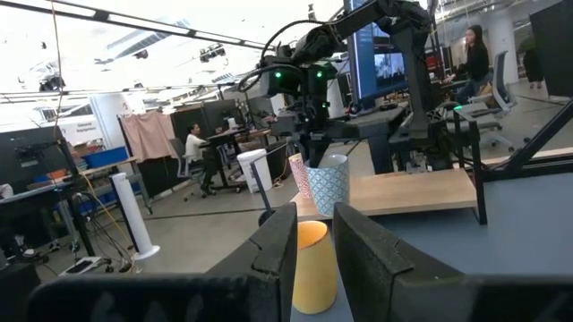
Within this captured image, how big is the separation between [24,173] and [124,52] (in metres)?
2.946

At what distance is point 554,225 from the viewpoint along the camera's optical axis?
0.406m

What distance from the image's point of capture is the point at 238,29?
4.431 m

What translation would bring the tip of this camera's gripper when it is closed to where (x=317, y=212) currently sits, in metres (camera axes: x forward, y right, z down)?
(0.490, 0.048, 0.082)

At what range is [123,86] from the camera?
4.376 meters

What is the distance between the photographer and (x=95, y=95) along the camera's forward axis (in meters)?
4.120

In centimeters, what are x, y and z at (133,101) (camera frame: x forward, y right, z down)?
(449.6, -242.2, -96.9)

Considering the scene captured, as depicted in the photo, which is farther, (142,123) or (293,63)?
(142,123)

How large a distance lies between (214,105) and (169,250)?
239.2 centimetres

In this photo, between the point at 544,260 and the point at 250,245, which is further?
the point at 544,260

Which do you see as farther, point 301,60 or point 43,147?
point 43,147

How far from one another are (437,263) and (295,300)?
0.354 m

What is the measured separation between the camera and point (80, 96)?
402.6 cm

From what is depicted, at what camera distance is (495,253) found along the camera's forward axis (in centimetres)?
38.4

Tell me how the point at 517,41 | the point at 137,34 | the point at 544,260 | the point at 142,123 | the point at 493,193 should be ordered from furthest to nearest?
the point at 137,34 > the point at 142,123 > the point at 517,41 > the point at 493,193 > the point at 544,260

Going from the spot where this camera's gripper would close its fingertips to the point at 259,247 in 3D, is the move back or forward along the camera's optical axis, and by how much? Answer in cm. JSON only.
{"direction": "back", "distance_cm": 3.9}

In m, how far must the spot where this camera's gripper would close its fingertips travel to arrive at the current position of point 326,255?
0.286

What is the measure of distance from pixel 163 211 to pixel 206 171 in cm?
76.8

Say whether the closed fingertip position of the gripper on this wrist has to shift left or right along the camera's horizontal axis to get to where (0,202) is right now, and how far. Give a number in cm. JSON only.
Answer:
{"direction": "left", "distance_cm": 178.7}

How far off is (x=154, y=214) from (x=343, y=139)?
3.841 metres

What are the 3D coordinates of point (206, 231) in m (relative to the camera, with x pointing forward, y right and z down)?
(2.704, -0.772, 0.633)

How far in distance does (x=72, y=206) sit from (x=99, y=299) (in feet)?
8.889

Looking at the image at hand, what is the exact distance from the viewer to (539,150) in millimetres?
607

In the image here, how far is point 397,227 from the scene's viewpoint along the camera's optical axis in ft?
1.694

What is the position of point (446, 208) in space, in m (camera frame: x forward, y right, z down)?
(0.515, 0.281, 0.081)

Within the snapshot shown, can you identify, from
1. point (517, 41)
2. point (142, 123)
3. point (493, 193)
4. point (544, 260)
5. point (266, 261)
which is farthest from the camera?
point (142, 123)

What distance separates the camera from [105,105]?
4.256 m
